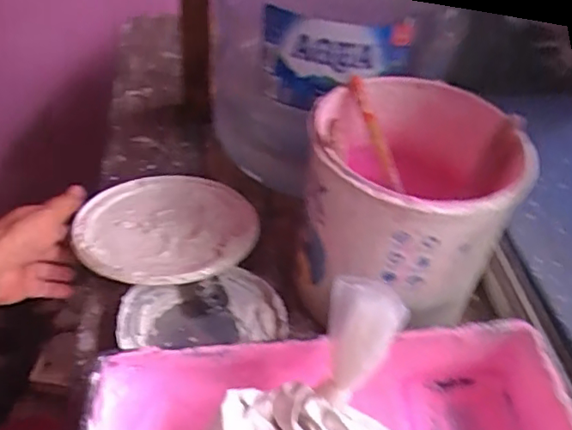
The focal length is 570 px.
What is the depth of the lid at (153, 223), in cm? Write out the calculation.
Opposite edges: (70, 230), (259, 230)
Actual size ≈ 19.1 cm
Size in the image = 259 − 70 = 189 px
Distance from the camera = focal length × actual size / size in the image = 570 × 19.1 / 189 = 57.6 cm
